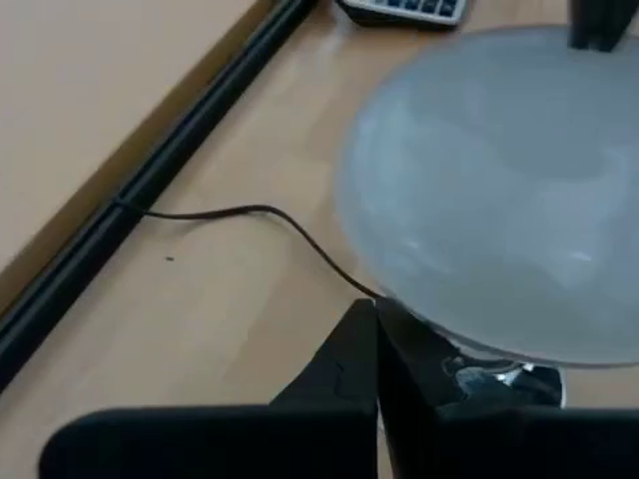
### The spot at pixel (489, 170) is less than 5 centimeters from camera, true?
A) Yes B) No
B) No

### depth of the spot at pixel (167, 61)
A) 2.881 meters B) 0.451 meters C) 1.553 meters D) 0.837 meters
B) 0.451 meters

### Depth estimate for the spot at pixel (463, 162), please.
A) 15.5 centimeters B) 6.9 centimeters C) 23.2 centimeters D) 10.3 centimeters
D) 10.3 centimeters

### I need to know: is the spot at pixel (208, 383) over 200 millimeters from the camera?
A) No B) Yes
B) Yes

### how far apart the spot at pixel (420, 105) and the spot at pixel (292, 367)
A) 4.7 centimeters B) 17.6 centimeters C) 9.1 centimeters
B) 17.6 centimeters

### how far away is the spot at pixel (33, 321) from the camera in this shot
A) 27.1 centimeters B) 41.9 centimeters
A) 27.1 centimeters

